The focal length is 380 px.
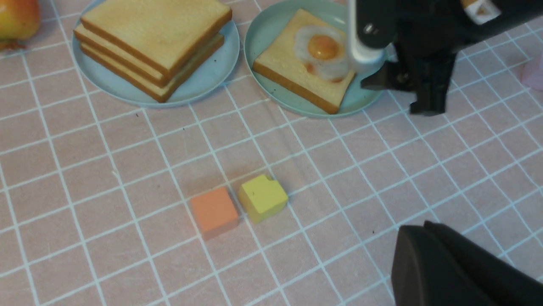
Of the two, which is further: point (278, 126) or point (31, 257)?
point (278, 126)

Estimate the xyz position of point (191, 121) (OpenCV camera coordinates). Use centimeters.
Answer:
(-9.9, -4.3, 45.6)

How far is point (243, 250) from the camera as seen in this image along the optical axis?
0.393 m

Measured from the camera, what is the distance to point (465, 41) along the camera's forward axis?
0.265 metres

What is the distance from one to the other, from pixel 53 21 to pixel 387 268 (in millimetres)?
495

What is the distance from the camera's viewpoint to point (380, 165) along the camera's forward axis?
1.590 ft

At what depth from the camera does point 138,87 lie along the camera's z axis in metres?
0.435

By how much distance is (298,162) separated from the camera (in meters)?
0.461

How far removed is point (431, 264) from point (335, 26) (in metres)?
0.520

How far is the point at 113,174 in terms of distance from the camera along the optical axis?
0.402 m

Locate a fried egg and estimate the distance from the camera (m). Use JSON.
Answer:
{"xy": [323, 49], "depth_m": 0.487}

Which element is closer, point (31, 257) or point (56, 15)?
point (31, 257)

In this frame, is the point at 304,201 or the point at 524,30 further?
the point at 524,30

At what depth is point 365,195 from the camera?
458 millimetres

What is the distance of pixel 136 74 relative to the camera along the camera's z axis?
0.426 metres

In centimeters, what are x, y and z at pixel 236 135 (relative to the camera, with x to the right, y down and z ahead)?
(-4.6, -2.6, 46.0)

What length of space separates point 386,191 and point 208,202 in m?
0.224

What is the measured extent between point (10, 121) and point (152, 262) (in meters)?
0.215
